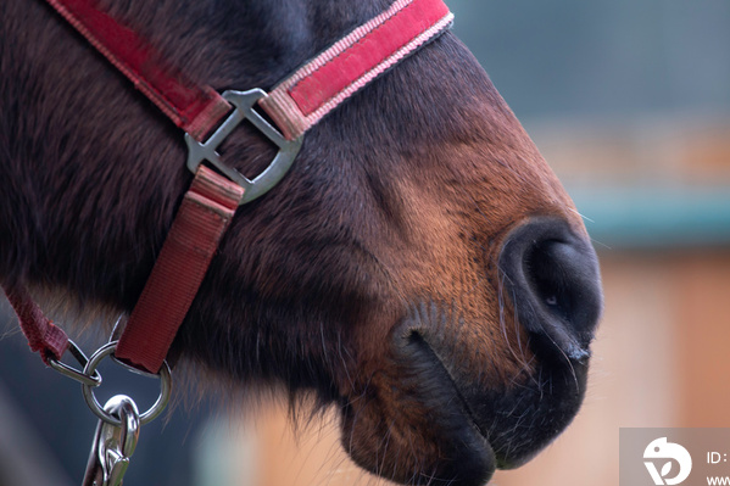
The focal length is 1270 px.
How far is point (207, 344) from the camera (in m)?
0.70
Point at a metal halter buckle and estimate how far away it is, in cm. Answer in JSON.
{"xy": [229, 127], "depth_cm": 64.7}
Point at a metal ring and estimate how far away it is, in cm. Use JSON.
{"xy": [146, 413], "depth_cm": 70.7}
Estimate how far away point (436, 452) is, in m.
0.69
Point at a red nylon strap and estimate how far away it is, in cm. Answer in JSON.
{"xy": [179, 271], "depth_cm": 66.3}
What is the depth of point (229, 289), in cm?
67.7
